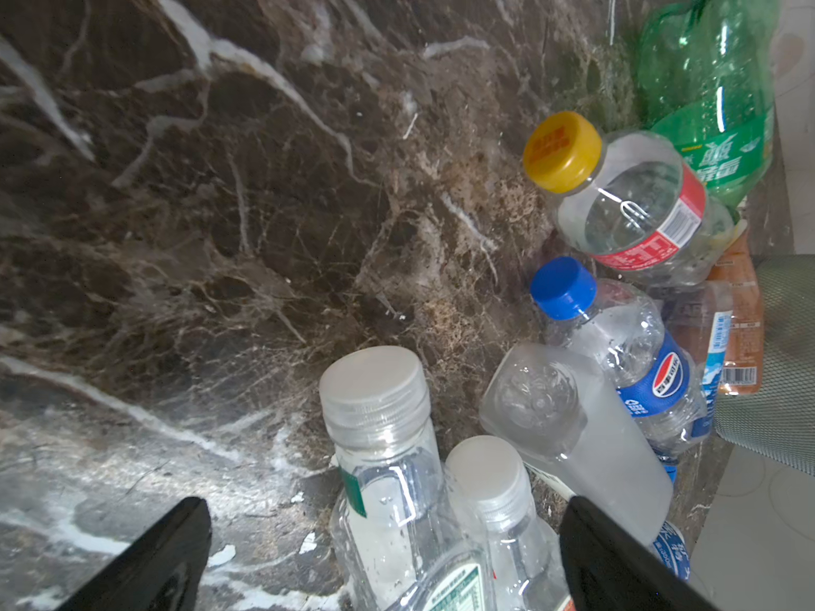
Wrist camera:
Distance from the green bottle near (705,82) to the yellow-capped bottle near (638,214)? Round it. Reply in plain English.
Answer:
The Euclidean distance from the yellow-capped bottle near (638,214) to the green bottle near (705,82) measures 4 inches.
Does the yellow-capped bottle near (638,214) or the green bottle near (705,82) sit farther from the camera? Reply in plain English.
Answer:
From the camera's viewpoint, the farther of the yellow-capped bottle near (638,214) and the green bottle near (705,82) is the green bottle.
is the yellow cap near (564,143) thinner than 0.8 inches across
Answer:
No
